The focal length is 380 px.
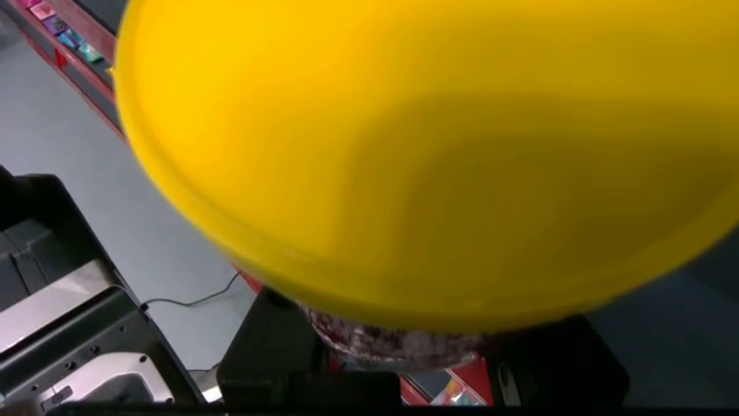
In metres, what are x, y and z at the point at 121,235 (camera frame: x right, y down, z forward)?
(-0.921, 0.087, 1.413)

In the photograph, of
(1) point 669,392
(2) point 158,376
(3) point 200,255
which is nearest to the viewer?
(1) point 669,392

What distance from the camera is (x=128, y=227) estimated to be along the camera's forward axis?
56.14 inches

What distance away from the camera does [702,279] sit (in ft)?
0.89

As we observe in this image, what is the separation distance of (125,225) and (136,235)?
0.07 meters

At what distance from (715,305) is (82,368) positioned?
23.06 inches

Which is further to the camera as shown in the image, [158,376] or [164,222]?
[164,222]

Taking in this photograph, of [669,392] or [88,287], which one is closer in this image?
[669,392]

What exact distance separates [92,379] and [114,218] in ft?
4.08

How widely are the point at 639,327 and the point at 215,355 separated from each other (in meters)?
1.19

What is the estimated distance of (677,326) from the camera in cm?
25.8

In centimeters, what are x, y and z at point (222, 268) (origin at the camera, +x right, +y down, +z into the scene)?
(-50.6, 19.8, 131.2)

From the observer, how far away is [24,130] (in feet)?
5.58

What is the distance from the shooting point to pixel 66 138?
165.8 cm

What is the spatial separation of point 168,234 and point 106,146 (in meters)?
0.57

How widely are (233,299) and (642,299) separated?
47.13 inches

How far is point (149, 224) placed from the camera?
1422mm

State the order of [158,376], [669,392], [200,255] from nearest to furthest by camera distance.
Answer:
1. [669,392]
2. [158,376]
3. [200,255]

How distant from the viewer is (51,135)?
1.67m

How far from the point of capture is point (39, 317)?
1.423ft

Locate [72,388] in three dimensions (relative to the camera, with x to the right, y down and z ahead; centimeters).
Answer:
(-31.7, 18.9, 40.7)

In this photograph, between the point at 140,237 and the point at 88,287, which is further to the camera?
the point at 140,237

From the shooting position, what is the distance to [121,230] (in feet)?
4.66
